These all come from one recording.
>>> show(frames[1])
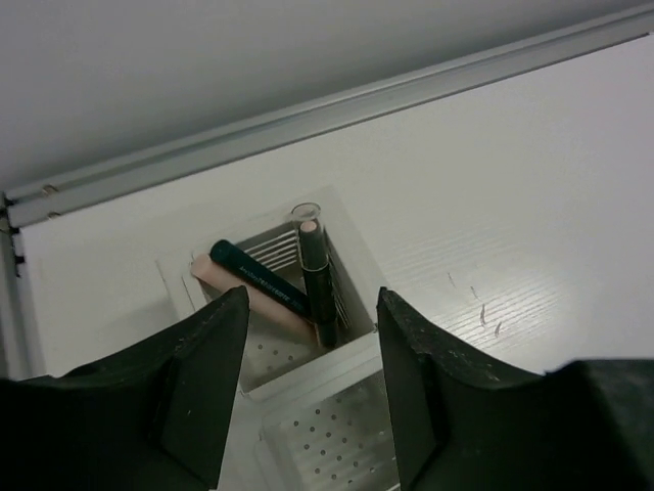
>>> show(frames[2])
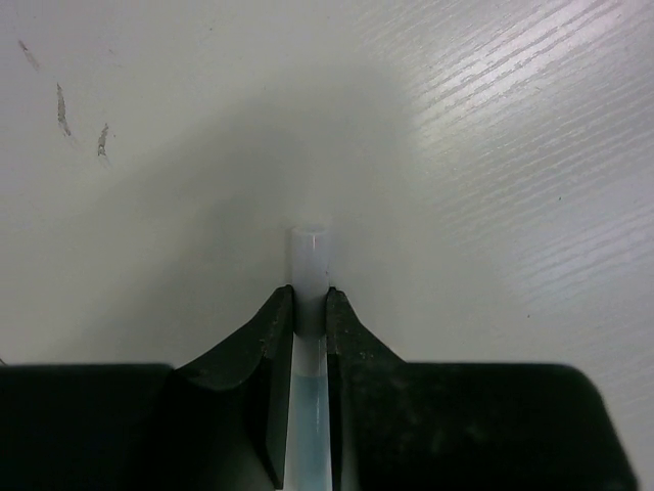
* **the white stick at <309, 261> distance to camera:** 140 millimetres
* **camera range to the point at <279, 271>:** 151 millimetres
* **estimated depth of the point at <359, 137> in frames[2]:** 134 millimetres
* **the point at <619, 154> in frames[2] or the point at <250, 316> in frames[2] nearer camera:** the point at <619, 154> in frames[2]
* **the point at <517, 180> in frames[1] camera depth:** 391 millimetres
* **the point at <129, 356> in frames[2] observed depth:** 169 millimetres
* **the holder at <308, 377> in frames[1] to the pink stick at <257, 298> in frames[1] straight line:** 52 millimetres
